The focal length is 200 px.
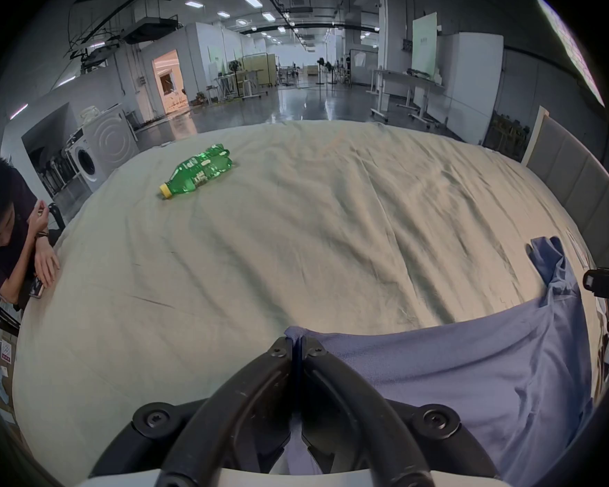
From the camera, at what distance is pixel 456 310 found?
16.6 cm

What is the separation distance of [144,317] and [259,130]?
0.585 meters

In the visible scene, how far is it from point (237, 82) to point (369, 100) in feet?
11.185

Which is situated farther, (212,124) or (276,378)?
(212,124)

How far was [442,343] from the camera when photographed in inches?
5.21

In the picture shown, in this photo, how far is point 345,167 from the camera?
35.5 cm

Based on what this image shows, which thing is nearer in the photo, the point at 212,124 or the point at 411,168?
the point at 411,168

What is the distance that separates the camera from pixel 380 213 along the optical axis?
0.874 ft

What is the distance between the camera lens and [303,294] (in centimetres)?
19.0

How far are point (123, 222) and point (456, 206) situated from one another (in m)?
0.643

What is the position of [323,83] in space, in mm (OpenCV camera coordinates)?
(645, -4902, 4756)

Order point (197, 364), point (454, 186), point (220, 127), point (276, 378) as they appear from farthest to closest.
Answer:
point (220, 127)
point (454, 186)
point (197, 364)
point (276, 378)

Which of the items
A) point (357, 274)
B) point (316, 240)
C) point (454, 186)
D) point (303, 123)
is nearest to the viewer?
point (357, 274)

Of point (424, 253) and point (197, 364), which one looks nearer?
point (197, 364)

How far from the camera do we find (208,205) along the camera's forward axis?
0.294m

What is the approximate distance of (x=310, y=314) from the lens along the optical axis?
0.176m

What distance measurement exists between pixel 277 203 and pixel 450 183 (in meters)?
0.359

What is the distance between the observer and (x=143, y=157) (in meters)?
0.566

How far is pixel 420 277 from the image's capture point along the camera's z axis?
19.6 centimetres

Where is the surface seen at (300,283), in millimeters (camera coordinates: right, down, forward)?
(-4, 41, 198)

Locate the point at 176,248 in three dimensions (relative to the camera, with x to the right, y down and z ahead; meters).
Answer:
(-0.176, 0.006, 0.236)

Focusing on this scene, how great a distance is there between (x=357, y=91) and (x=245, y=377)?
5.918 meters

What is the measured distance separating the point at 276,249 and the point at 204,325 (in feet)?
0.384
